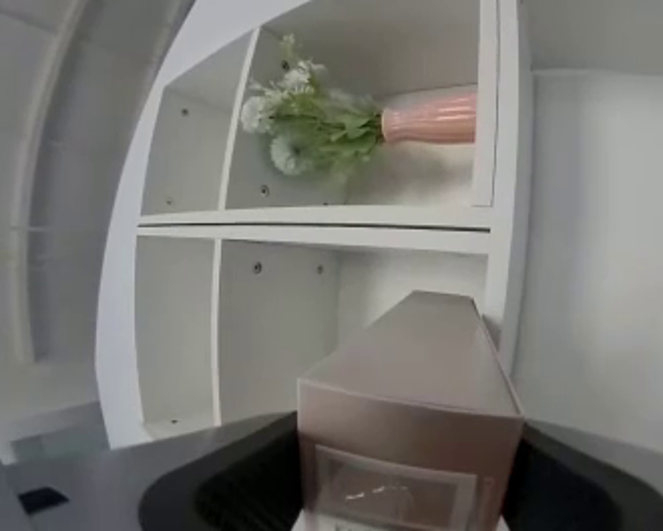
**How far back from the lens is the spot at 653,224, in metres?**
about 0.256m

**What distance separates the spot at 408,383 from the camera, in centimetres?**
about 7.8cm

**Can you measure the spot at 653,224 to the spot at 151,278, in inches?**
about 33.7in

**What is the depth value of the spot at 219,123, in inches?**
about 25.9in

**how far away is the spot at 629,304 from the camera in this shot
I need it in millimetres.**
about 275mm

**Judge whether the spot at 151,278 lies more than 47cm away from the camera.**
yes

